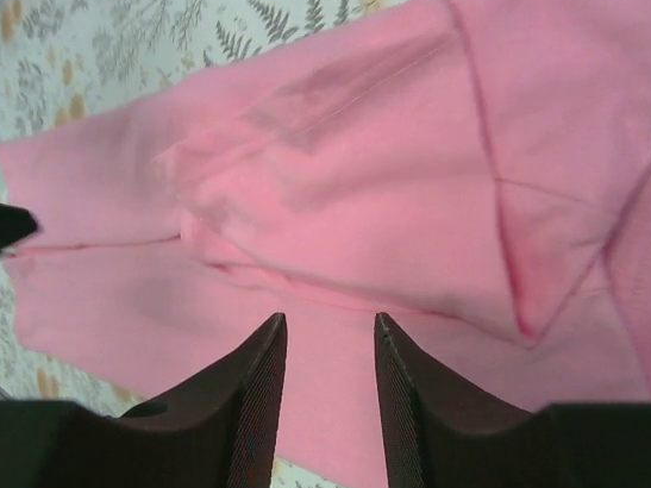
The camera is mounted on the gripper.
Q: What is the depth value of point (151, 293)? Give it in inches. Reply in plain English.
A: Point (151, 293) has a depth from the camera of 13.6in.
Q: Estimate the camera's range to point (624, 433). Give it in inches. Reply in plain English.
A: Point (624, 433) sits 1.2in from the camera.
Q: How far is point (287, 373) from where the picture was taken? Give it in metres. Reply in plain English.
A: Point (287, 373) lies at roughly 0.252m from the camera.
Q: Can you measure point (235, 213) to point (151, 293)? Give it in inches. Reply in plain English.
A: Measured point to point, point (235, 213) and point (151, 293) are 5.5in apart.
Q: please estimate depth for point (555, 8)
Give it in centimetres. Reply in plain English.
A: Looking through the camera, point (555, 8) is about 15.1cm away.
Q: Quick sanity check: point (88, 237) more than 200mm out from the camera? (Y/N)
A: Y
